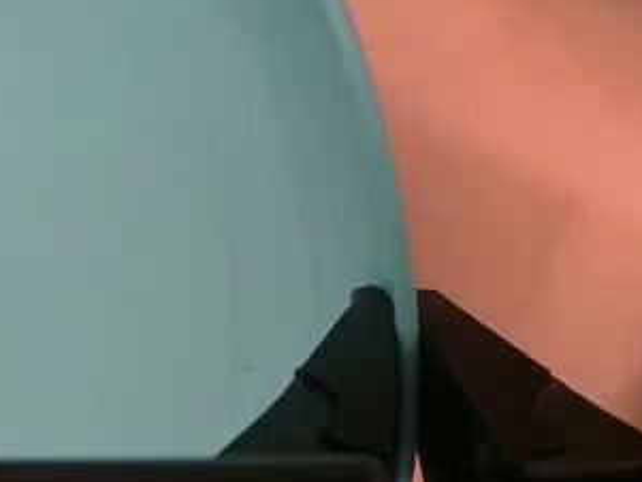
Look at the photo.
1. So how far away from us is the surface at x=56, y=178 in this picture?
5.5 inches.
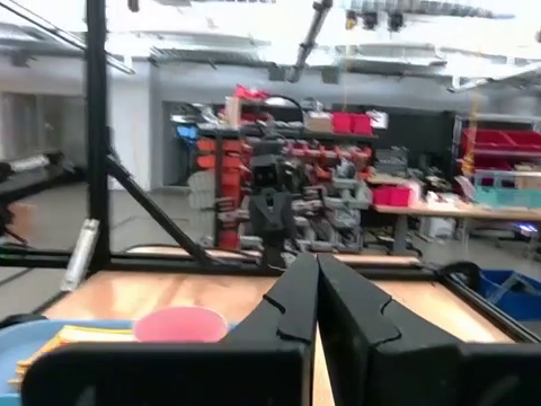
2. So how far away from us is the surface at x=150, y=144 in this picture?
196.6 inches.
